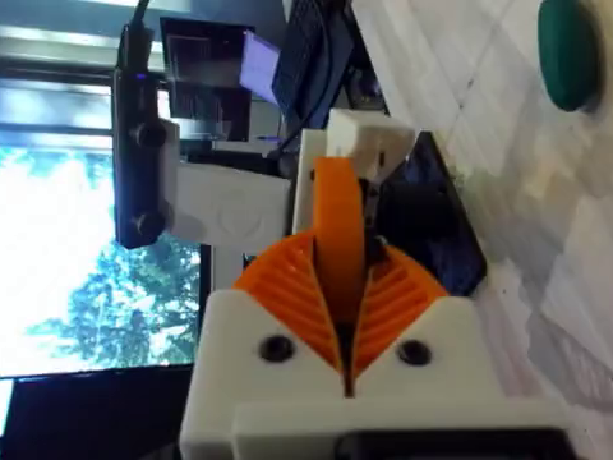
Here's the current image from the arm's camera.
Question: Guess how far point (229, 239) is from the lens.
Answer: 33.4 centimeters.

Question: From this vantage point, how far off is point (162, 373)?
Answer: 165.9 centimeters.

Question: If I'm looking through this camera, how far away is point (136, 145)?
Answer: 31.9 centimeters.

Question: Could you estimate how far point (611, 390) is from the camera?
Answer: 28.7 centimeters.

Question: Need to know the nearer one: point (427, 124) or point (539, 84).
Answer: Point (539, 84).

